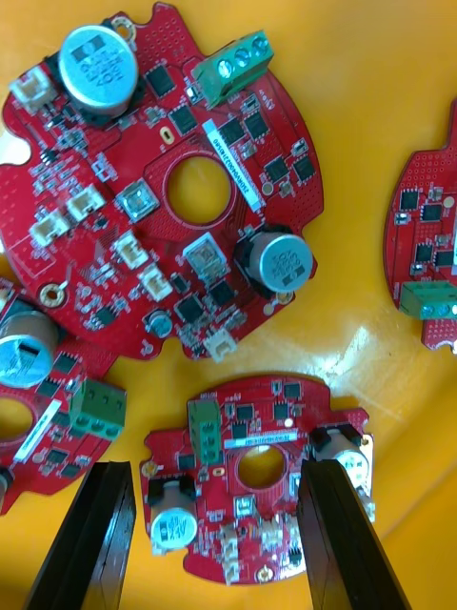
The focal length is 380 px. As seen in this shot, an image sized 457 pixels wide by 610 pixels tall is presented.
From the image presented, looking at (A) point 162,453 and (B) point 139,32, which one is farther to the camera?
(A) point 162,453

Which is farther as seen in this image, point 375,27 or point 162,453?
point 162,453

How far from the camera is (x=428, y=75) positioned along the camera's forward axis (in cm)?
11.0

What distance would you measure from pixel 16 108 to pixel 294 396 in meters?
0.12

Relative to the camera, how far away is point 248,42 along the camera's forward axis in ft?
0.28

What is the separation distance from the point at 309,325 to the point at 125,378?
67mm

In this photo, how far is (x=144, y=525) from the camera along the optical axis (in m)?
0.15

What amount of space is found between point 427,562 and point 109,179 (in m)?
0.21

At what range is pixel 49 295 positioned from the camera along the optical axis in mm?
101

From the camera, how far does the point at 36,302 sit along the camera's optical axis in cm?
10.6

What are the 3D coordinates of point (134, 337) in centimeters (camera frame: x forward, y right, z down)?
(11.1, -2.5, 1.2)

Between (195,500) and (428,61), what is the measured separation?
0.16 m

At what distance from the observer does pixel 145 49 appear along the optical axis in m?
0.09

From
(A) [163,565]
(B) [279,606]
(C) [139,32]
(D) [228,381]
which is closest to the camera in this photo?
(C) [139,32]

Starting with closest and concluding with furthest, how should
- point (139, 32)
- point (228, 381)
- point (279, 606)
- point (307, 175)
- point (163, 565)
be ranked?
point (139, 32) → point (307, 175) → point (228, 381) → point (163, 565) → point (279, 606)

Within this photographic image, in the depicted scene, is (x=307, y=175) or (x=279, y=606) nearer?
(x=307, y=175)

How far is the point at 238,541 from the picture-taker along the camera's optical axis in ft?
0.48

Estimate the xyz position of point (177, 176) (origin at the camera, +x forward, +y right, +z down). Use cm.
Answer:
(10.8, -1.2, -3.4)

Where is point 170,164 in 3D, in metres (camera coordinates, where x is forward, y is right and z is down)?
(0.101, -0.013, -0.036)

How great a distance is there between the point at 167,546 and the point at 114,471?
49mm

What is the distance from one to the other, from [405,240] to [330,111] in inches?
1.91

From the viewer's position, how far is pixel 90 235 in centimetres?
10.0

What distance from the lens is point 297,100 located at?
108mm
